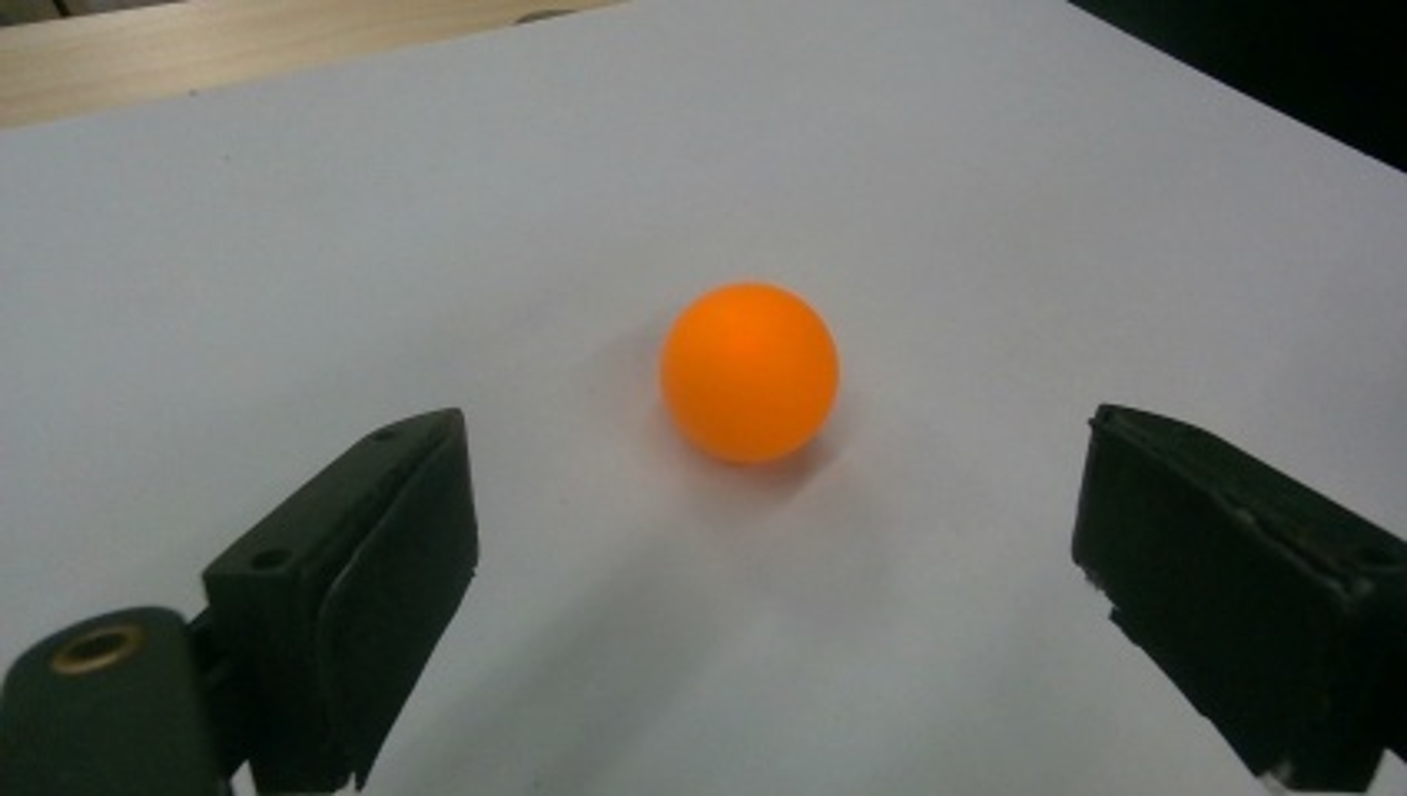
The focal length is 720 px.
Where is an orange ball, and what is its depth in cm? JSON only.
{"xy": [748, 369], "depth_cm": 14.7}
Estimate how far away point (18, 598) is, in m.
0.128
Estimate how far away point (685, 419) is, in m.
0.156
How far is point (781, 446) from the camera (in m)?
0.156
